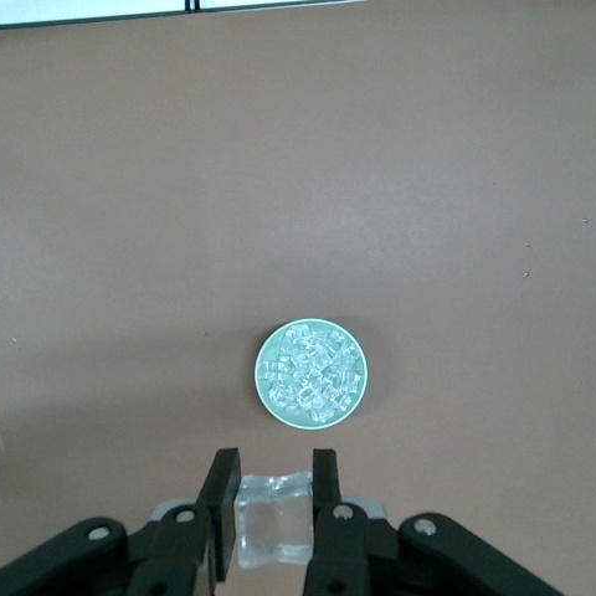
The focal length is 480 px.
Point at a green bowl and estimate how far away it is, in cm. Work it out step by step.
Location: (270, 350)
Edge pixels: (255, 373), (366, 373)
Size in pixels = 366 - 255 = 111 px
Actual size ≈ 13.4 cm
Distance = focal length * actual size / size in pixels = 480 * 13.4 / 111 = 57.9 cm
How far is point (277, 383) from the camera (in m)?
0.58
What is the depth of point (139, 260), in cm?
61.3
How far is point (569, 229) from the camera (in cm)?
61.3
